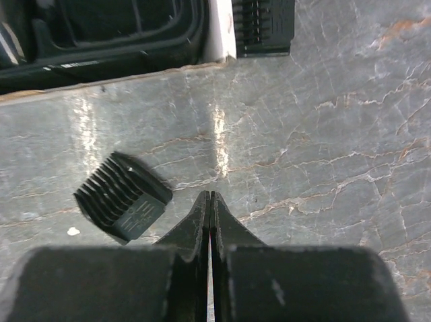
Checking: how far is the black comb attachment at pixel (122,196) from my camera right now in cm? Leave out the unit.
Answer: 16.9
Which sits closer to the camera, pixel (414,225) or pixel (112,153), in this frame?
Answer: pixel (112,153)
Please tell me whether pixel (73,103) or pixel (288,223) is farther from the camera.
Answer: pixel (288,223)
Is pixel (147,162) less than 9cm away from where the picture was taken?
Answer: no
